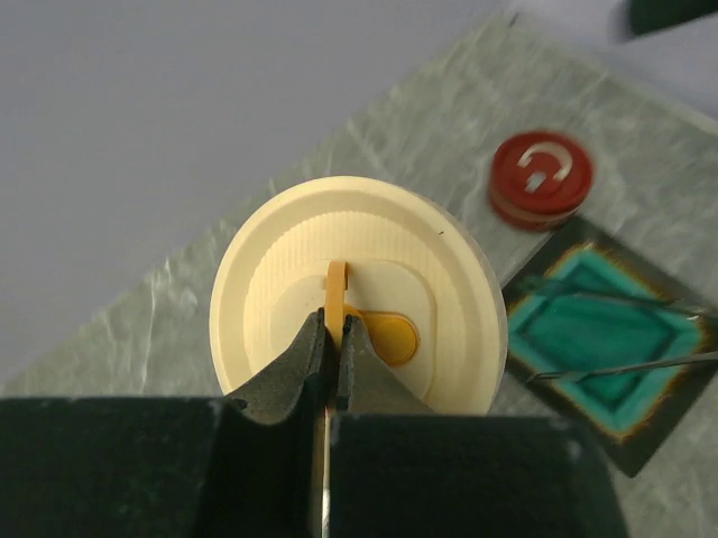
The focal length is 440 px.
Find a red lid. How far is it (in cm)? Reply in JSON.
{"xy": [542, 170], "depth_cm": 51.0}
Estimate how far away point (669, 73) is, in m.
0.63
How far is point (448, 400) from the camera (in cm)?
15.4
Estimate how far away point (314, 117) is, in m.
0.62
